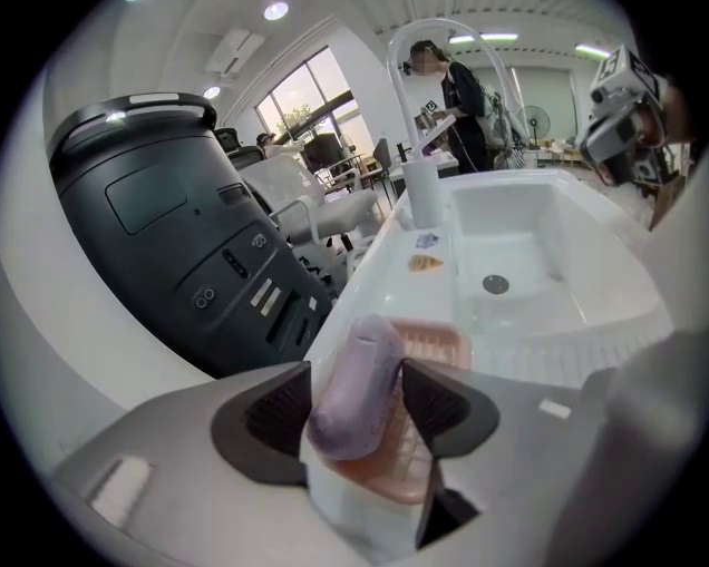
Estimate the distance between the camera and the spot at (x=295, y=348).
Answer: 48.0 cm
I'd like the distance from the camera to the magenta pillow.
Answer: I can't spot any magenta pillow.
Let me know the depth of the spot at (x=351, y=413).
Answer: 6.7 cm
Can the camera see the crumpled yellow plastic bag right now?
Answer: no
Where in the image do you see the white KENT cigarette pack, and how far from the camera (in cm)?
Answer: I don't see the white KENT cigarette pack anywhere in the frame.
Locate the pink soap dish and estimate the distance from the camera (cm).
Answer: (x=442, y=344), 11.6 cm
